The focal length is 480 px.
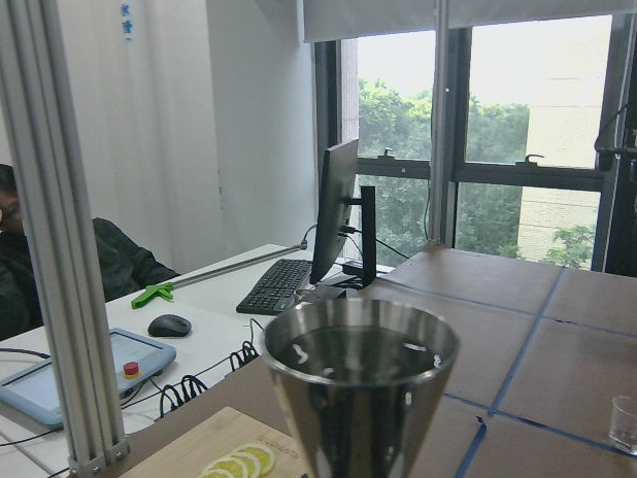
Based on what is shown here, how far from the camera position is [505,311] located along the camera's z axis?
3.699ft

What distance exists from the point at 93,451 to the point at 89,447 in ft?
0.04

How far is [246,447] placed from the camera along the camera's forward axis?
666 millimetres

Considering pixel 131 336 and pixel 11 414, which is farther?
pixel 131 336

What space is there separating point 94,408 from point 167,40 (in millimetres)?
1978

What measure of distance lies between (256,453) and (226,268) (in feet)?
3.64

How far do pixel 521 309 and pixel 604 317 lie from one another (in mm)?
176

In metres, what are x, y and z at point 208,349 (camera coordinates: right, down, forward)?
(-0.271, 0.274, 1.181)

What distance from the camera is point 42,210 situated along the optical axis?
530mm

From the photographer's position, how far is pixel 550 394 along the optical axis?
79.4cm

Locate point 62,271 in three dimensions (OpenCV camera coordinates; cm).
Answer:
(-29.9, 3.8, 55.8)

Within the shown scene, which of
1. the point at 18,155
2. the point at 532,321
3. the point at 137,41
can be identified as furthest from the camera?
the point at 137,41

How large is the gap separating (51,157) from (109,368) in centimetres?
27.7

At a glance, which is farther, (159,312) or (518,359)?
(159,312)

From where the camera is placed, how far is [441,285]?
4.109 feet

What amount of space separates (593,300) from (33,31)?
4.040 feet

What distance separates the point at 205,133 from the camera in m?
2.32

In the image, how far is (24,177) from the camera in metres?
0.51

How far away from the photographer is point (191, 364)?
1.10 m

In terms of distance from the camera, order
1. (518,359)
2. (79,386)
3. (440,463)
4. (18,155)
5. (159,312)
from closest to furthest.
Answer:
(18,155) < (79,386) < (440,463) < (518,359) < (159,312)

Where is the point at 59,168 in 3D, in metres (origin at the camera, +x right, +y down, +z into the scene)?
(-0.286, -0.078, 0.529)

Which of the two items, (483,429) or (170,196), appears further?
(170,196)

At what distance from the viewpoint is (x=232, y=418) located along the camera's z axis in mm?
733
